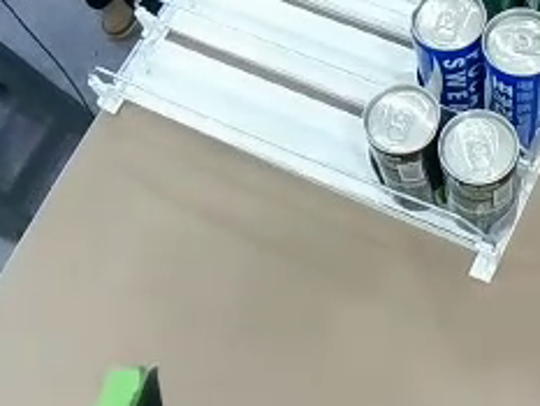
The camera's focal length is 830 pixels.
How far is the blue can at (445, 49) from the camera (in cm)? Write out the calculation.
Real span ≈ 4.3 cm
Edges: (416, 49), (480, 49)
Span in the image = 480 - 416 = 64 px
Depth = focal length * real span / span in the image = 830 * 4.3 / 64 = 55.8 cm
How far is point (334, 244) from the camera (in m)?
0.644
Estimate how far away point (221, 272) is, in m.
0.645
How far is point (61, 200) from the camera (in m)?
0.689
